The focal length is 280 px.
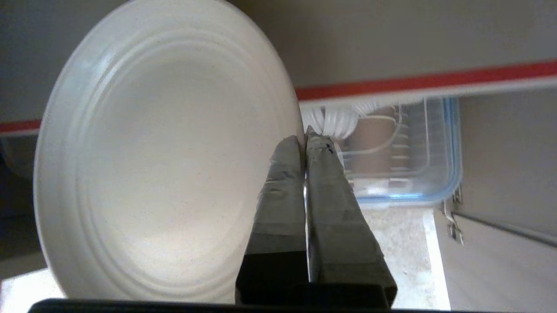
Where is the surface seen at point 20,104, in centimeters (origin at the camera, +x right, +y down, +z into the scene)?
(-23.8, -4.9, 25.5)

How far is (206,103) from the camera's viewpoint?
18.3 centimetres

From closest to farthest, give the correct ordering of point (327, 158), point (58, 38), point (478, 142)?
point (327, 158), point (58, 38), point (478, 142)

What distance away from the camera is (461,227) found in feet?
1.334

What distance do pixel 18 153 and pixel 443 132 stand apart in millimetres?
560

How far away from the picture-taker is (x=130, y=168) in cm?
20.3

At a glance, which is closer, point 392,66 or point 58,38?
point 392,66

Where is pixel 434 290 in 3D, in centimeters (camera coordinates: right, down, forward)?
(32.1, 27.6, 58.3)

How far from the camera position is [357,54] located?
0.584ft

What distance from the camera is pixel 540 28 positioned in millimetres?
153

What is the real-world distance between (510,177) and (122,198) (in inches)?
13.39

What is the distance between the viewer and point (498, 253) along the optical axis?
0.304 m

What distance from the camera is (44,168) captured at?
194 millimetres

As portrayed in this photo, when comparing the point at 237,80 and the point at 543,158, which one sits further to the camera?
the point at 543,158

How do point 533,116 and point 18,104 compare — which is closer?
point 533,116

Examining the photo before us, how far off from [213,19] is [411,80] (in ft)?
0.405

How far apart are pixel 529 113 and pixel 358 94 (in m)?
0.163

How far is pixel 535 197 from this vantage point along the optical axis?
232mm

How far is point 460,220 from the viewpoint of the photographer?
407 mm

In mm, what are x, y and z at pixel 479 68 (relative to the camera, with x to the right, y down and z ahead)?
(113, -51, 159)

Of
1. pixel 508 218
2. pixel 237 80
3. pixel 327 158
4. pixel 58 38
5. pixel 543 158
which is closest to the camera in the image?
pixel 327 158

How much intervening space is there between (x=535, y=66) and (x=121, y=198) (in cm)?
27.1

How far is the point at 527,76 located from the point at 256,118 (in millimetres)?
152
